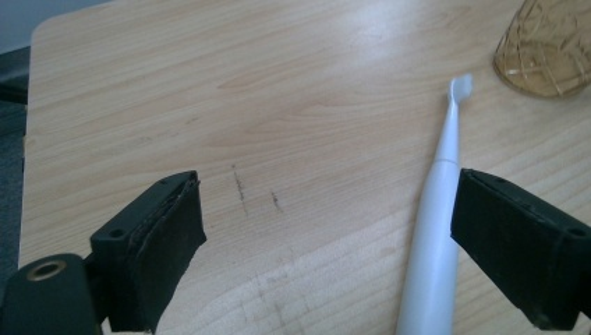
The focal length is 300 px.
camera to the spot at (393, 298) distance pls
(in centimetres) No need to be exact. 17 cm
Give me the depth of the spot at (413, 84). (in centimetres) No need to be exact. 25 cm
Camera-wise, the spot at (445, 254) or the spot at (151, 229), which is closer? the spot at (151, 229)
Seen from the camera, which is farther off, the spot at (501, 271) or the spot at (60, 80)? the spot at (60, 80)
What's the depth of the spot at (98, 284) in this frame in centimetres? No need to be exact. 6 cm
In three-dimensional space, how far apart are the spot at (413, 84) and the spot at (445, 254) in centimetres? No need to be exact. 14 cm
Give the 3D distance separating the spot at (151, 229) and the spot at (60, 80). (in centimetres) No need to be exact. 30 cm
